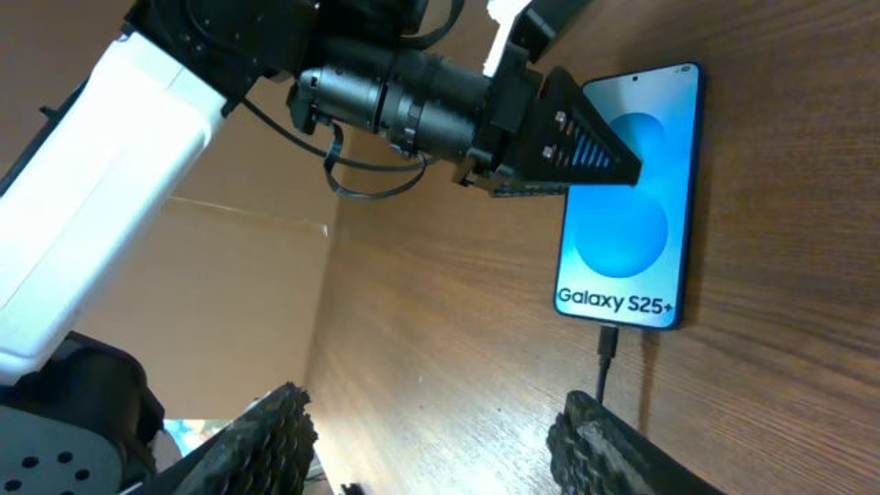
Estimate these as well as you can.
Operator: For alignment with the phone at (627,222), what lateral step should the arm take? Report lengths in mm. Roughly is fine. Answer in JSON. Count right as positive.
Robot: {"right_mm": 118}
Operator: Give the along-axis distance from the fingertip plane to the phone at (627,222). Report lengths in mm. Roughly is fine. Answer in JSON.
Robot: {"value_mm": 186}
